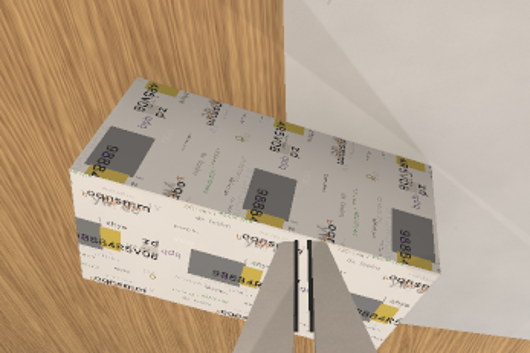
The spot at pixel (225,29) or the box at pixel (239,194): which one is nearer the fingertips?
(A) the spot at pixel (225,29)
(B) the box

B

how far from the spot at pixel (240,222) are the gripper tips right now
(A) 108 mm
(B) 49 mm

B

